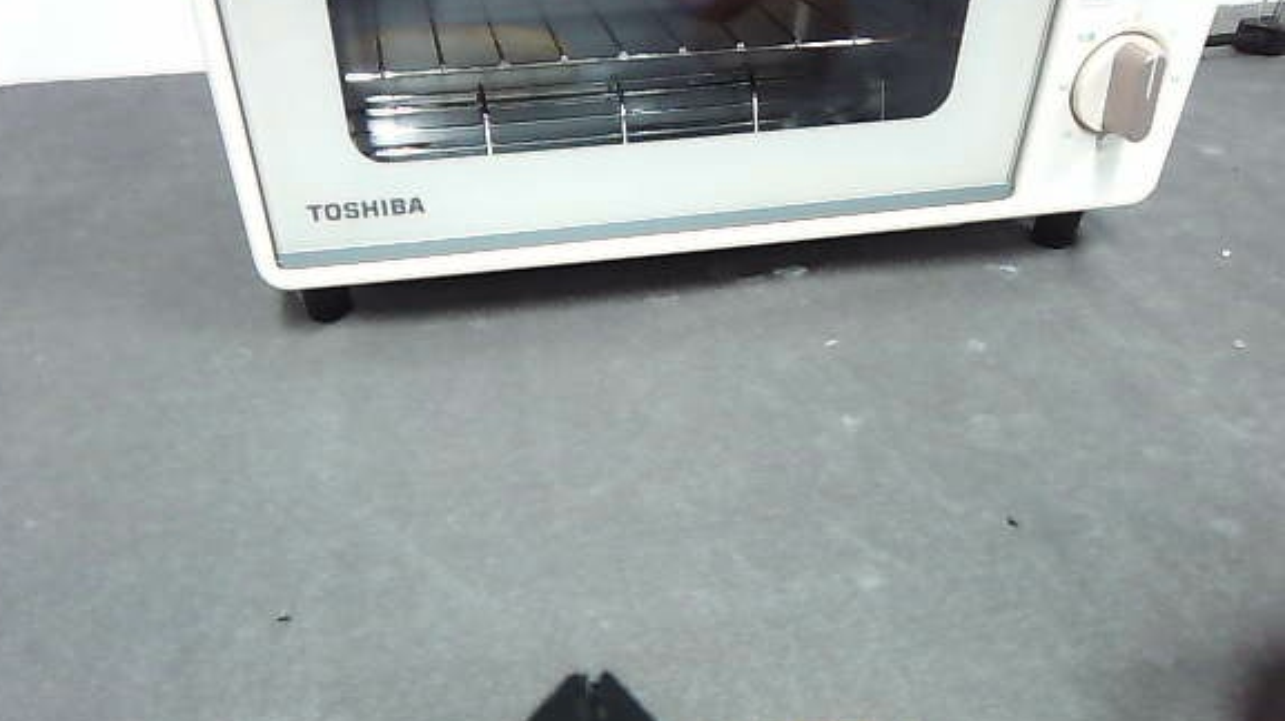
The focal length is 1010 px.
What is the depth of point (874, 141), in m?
0.39
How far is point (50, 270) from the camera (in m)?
0.46
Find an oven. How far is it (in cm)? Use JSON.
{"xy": [430, 123], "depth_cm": 35.7}
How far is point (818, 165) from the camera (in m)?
0.39
